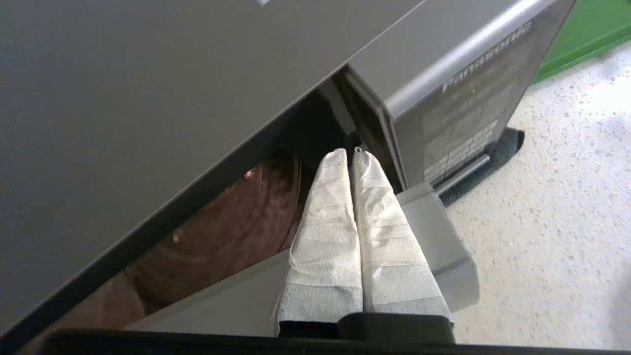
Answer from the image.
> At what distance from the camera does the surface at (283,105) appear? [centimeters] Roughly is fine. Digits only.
12
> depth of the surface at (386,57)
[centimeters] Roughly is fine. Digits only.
11
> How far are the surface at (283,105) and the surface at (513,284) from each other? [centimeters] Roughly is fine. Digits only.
33
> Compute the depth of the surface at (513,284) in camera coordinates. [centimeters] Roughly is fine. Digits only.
33
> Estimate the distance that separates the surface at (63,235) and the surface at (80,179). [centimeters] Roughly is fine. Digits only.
3
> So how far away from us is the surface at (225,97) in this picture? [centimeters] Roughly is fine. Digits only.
13
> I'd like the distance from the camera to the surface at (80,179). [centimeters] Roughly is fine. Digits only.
15
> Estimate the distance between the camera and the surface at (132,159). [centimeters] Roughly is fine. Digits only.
14
